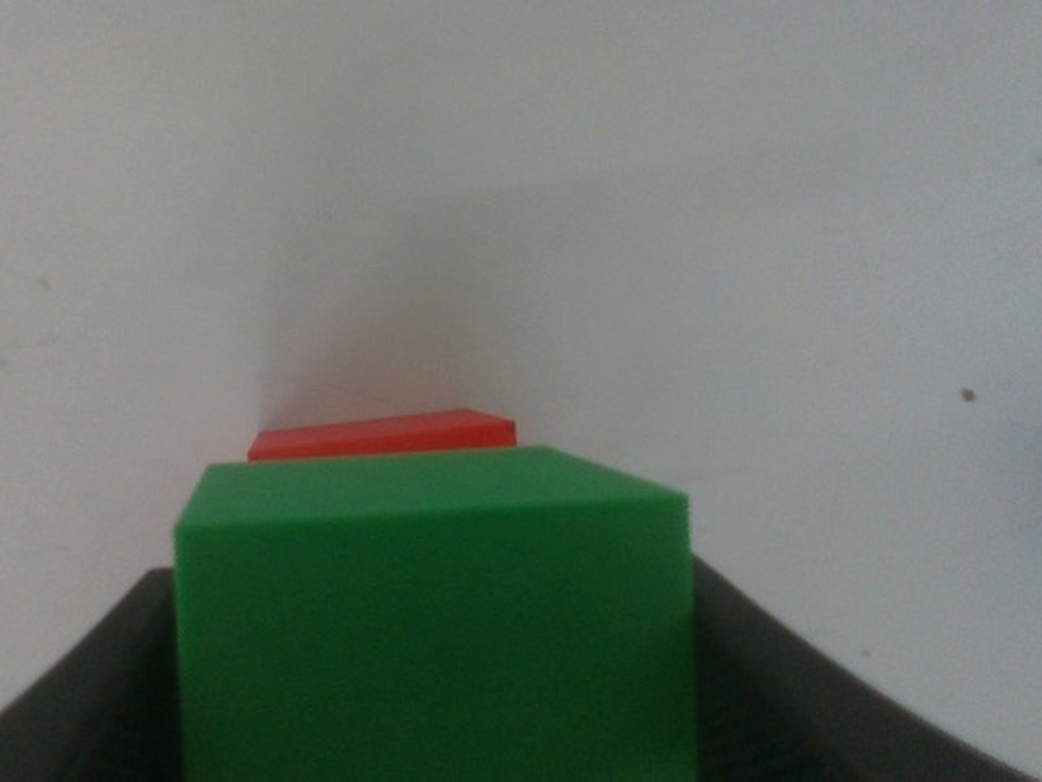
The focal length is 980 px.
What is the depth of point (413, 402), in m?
0.22
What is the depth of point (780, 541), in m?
0.23
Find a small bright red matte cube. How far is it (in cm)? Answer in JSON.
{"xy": [450, 431], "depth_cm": 20.0}
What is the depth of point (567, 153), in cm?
22.7
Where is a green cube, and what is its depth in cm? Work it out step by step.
Location: (435, 598)
Endpoints: (179, 614), (691, 614)
Apparent size = 691 - 179 = 512 px
Real size ≈ 5.2 cm
Distance = focal length · real size / apparent size = 980 · 5.2 / 512 = 10.0 cm
